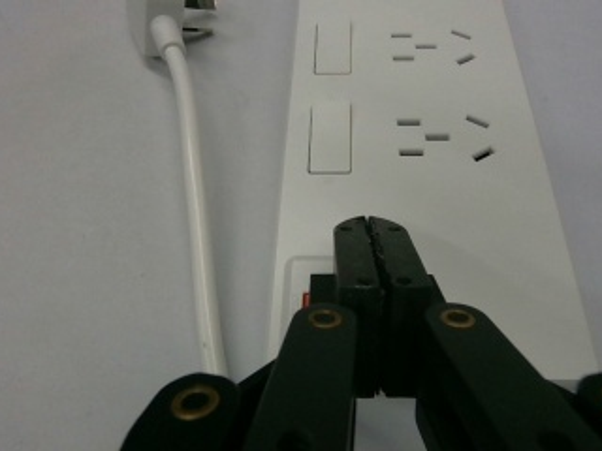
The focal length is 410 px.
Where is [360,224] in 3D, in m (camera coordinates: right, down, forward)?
(0.016, 0.000, 0.105)

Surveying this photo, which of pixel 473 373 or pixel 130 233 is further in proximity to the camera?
pixel 130 233

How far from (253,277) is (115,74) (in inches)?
4.84

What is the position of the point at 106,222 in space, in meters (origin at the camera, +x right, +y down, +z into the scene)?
(-0.072, -0.001, 0.158)

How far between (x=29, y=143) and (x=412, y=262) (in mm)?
173

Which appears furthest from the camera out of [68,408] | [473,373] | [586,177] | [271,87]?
[271,87]

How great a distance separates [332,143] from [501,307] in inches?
2.81

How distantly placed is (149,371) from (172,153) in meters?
0.085

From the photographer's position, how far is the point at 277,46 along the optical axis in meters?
0.195

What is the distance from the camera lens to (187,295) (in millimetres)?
141

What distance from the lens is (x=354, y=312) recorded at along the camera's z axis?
70 millimetres

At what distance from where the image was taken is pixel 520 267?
11.0 centimetres

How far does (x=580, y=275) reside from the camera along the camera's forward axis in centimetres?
13.2

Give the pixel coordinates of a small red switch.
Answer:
[307,299]

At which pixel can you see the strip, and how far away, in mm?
(431, 188), 124 mm

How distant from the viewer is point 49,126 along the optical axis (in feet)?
0.598

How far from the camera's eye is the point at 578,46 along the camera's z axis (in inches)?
7.12

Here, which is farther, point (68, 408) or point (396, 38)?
point (396, 38)

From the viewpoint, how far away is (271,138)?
17.0 cm
